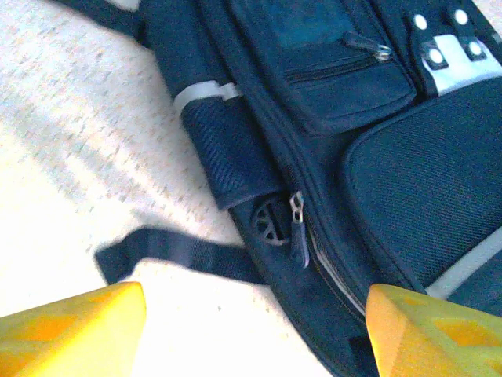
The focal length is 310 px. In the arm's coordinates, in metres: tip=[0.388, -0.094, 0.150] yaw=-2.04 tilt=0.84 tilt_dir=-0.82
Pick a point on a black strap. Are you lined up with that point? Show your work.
Black strap: at (180, 255)
Going straight down, the gripper lands at: (186, 290)
Offset right in the image: about -0.006 m
Offset up in the image: about 0.024 m
Image right, in the arm's axes = (cos(yaw), sin(yaw)) = (cos(-2.04), sin(-2.04)) = (-0.452, -0.892)
Image up, in the arm's axes = (-sin(yaw), cos(yaw)) = (0.892, -0.452)
Move = offset right * image right + offset up * image up = -0.006 * (-0.452, -0.892) + 0.024 * (0.892, -0.452) = (0.024, -0.005) m
Target = tip + move = (0.388, -0.094) + (0.024, -0.005) = (0.412, -0.099) m
Distance to move = sqrt(0.024^2 + (-0.005)^2) = 0.025 m
Lined up (within 0.02 m)? 0.025 >= 0.02, so no
